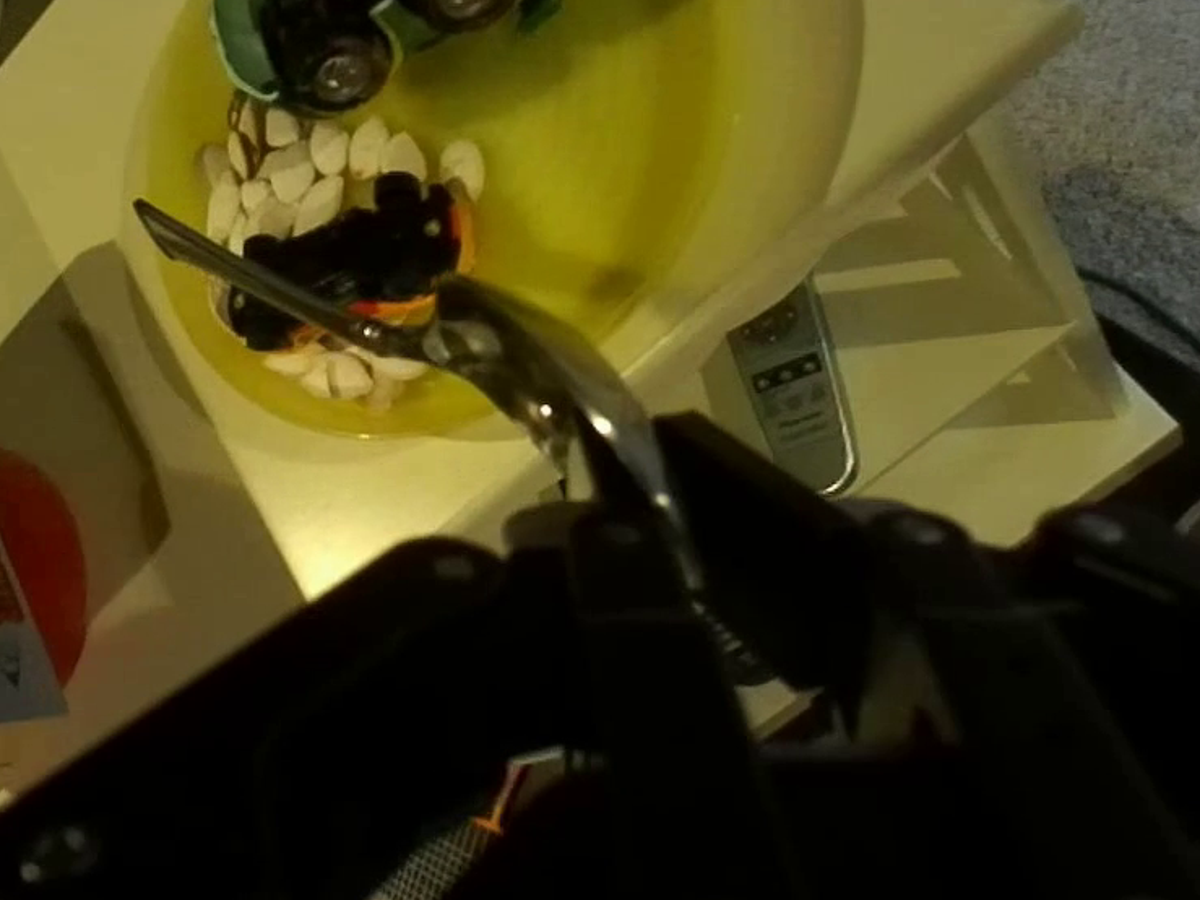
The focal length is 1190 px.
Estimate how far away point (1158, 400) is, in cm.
84.4
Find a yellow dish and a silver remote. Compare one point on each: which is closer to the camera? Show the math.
Yellow dish: pixel (619, 127), depth: about 29.4 cm
Silver remote: pixel (778, 343), depth: about 60.4 cm
Compare the depths: 29.4 < 60.4
Closer to the camera: yellow dish
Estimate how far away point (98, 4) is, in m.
0.418
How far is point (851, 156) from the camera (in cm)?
27.0
